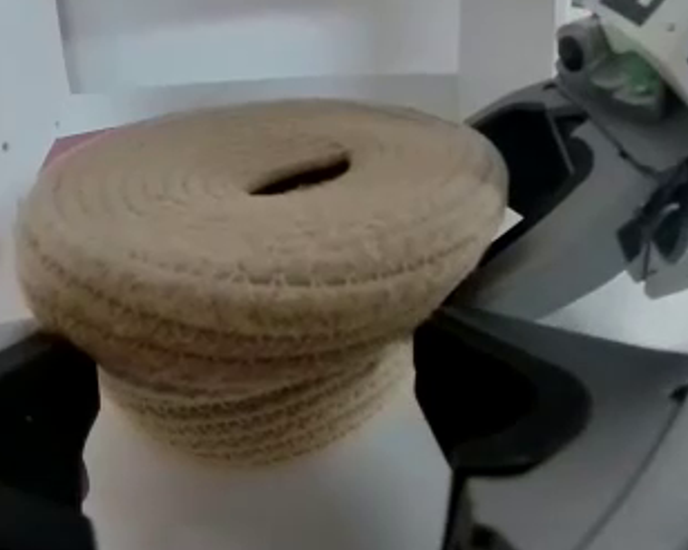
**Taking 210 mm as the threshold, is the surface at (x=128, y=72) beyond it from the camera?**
Yes.

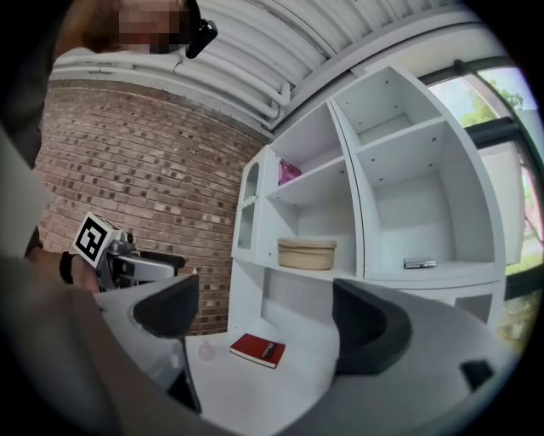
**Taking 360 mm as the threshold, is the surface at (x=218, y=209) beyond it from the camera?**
Yes.

